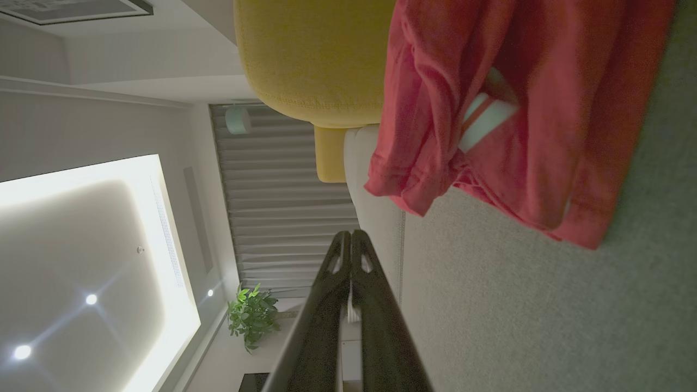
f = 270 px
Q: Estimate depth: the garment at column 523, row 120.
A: 11.9cm
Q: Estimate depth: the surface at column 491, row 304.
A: 19.4cm
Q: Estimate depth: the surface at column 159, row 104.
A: 281.3cm
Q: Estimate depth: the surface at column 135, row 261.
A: 261.2cm
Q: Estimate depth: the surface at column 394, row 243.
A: 68.9cm
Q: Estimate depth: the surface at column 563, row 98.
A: 9.6cm
